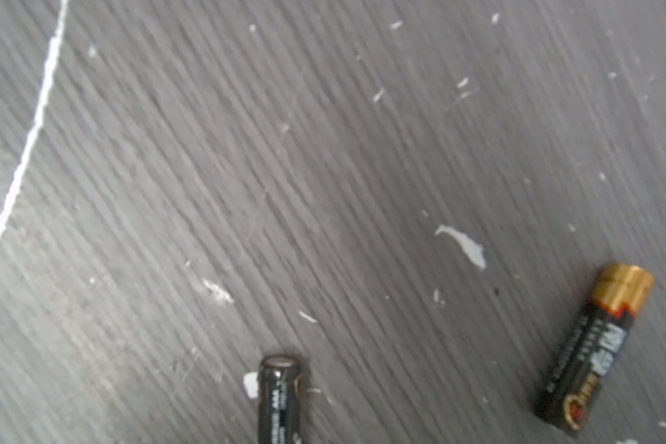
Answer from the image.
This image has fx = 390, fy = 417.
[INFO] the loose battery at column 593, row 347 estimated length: 4 cm
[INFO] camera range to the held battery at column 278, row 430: 9 cm
